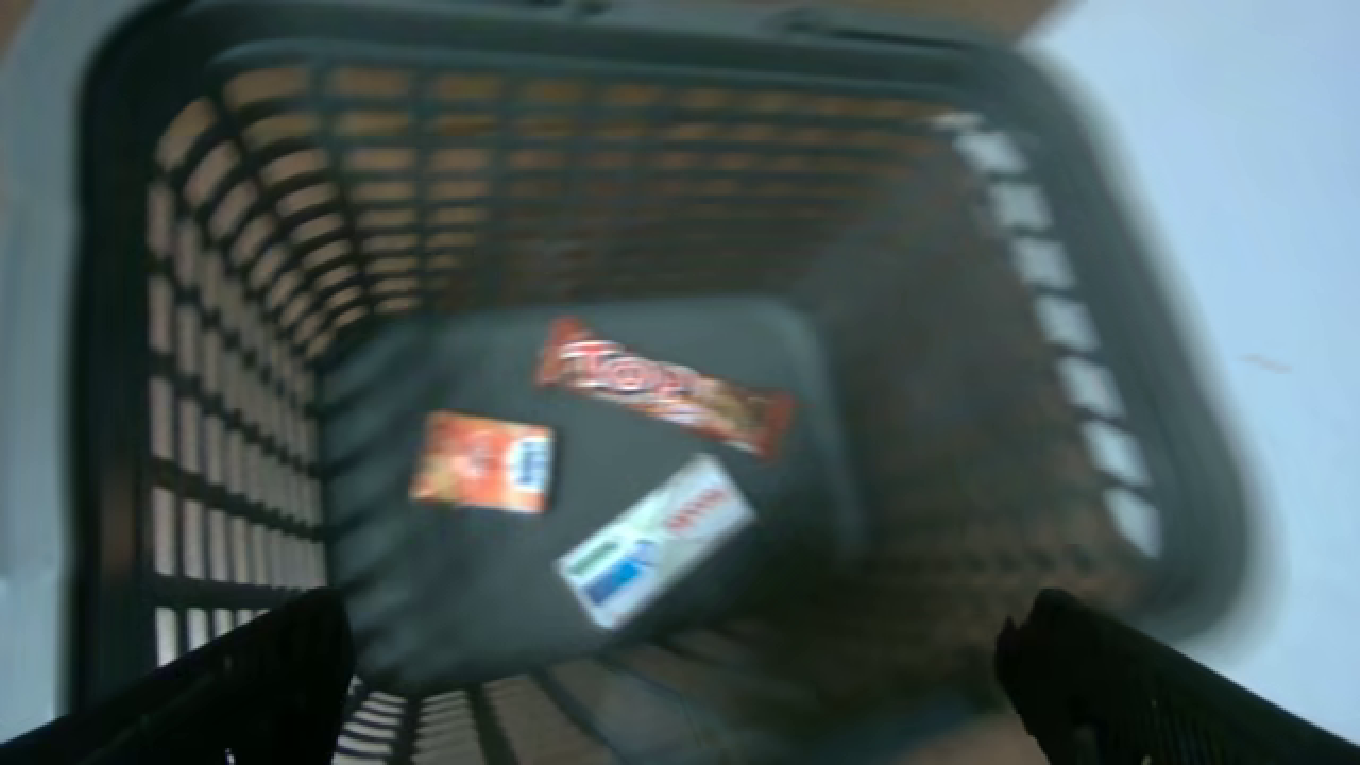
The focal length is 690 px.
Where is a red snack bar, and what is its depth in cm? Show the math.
Pixel: (738, 415)
Endpoints: (544, 346), (786, 425)
Size in the image = √((786 − 544)² + (425 − 346)²) = 255 px
True size ≈ 18.6 cm
Depth = focal length × true size / size in the image = 690 × 18.6 / 255 = 50.3 cm
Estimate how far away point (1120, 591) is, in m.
0.306
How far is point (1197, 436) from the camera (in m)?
0.307
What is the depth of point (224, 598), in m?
0.240
